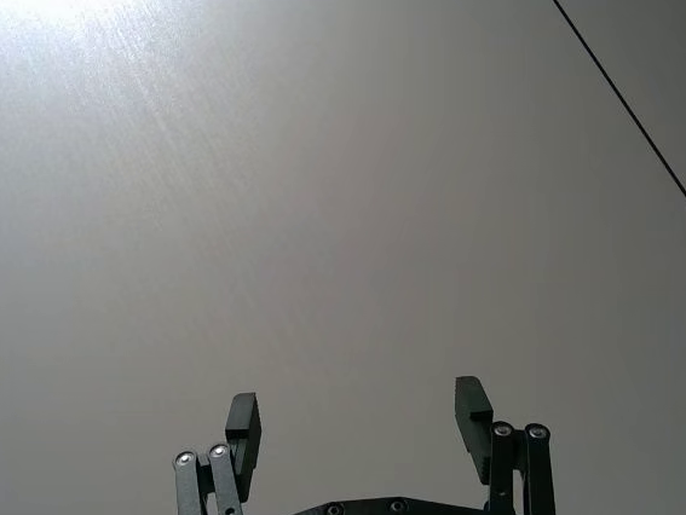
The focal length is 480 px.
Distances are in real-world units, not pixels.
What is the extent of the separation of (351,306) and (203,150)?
6.94 inches

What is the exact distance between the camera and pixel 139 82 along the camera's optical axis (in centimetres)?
39.6

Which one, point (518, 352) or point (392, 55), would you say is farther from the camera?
point (392, 55)

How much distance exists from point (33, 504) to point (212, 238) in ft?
0.70

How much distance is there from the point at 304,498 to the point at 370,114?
0.31 m

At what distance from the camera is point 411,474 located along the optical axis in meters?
0.35

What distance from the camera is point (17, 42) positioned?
0.39 meters

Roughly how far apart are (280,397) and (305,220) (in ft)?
0.45

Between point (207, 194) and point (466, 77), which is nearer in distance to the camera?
point (207, 194)

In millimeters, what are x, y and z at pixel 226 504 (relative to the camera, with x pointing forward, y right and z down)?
(145, -35, 75)

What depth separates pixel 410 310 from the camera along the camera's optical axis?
1.242 ft

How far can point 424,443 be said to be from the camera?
358mm

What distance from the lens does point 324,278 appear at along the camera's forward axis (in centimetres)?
37.5

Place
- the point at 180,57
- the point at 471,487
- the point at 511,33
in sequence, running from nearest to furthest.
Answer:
the point at 471,487
the point at 180,57
the point at 511,33

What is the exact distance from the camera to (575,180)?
428 millimetres

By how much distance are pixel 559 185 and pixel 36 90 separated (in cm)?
45.6

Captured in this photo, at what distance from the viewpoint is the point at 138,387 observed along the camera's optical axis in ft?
1.11

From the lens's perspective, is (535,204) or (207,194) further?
(535,204)

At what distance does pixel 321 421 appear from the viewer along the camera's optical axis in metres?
0.35

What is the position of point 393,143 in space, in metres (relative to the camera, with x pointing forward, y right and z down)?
(0.408, 0.044, -0.099)

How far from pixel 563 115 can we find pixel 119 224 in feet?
1.32

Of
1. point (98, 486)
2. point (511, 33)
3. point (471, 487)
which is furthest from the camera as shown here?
point (511, 33)

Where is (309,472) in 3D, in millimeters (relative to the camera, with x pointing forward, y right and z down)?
(341, -24, 152)
